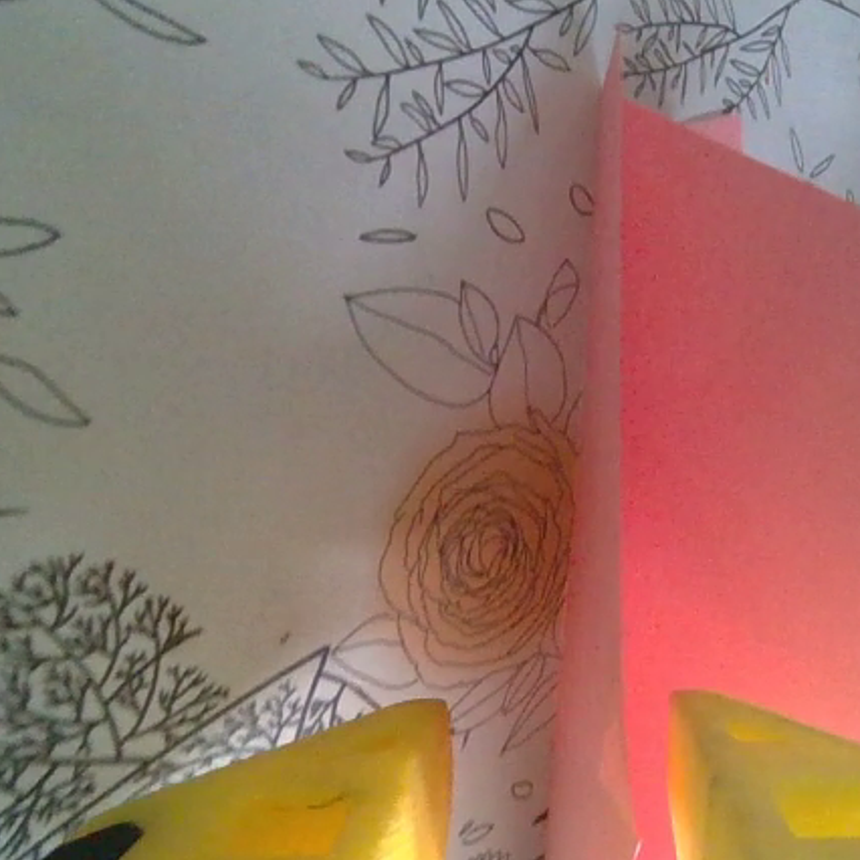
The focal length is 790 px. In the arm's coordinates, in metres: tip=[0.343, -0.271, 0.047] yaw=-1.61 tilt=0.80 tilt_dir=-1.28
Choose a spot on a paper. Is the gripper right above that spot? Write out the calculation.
Paper: pixel (828, 394)
Going straight down, the gripper lands at: (418, 652)
Error right in the picture ≈ 0.053 m
Error up in the picture ≈ 0.034 m
Picture right, in the arm's axes = (cos(yaw), sin(yaw)) = (cos(-1.61), sin(-1.61)) = (-0.039, -0.999)
Picture up, in the arm's axes = (-sin(yaw), cos(yaw)) = (0.999, -0.039)
Move = error right · picture right + error up · picture up = 0.053 · (-0.039, -0.999) + 0.034 · (0.999, -0.039) = (0.032, -0.054) m
Target = tip + move = (0.343, -0.271) + (0.032, -0.054) = (0.375, -0.325) m
Length of the move = √(0.032² + (-0.054)²) = 0.063 m
Lined up (within 0.02 m)? 0.063 ≥ 0.02, so no
